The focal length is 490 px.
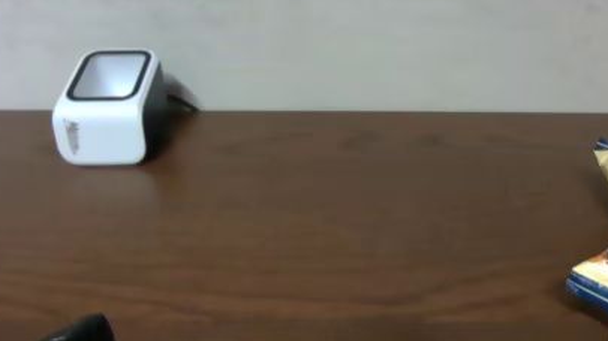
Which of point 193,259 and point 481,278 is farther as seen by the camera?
point 193,259

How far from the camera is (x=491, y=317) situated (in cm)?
31.0

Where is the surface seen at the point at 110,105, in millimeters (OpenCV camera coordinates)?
(-187, -63, 498)

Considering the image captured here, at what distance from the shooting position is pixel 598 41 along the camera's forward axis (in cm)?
54.7

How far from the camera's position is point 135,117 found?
49.4 cm

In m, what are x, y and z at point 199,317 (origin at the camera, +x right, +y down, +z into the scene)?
(-0.068, 0.099, 0.332)

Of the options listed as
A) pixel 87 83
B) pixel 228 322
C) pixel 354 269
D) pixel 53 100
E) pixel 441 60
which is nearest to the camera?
pixel 228 322

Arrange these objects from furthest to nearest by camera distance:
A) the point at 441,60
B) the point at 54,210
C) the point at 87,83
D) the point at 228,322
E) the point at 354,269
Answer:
the point at 441,60
the point at 87,83
the point at 54,210
the point at 354,269
the point at 228,322

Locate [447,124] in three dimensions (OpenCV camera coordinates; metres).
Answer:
(0.173, -0.055, 0.571)

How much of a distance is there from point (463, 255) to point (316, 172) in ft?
0.584

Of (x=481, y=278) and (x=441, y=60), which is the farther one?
(x=441, y=60)

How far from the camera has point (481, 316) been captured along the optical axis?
12.30 inches

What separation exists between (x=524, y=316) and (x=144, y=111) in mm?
396

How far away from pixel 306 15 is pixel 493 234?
334 millimetres

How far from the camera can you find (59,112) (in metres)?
0.501

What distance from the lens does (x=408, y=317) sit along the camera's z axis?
0.316m

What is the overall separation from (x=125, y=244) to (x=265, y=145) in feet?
0.636

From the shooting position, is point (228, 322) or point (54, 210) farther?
point (54, 210)

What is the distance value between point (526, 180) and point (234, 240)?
282mm

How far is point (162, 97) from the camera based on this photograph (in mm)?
589

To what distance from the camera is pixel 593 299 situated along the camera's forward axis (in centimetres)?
27.9

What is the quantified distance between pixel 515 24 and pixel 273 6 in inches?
11.17

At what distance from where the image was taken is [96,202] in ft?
1.520
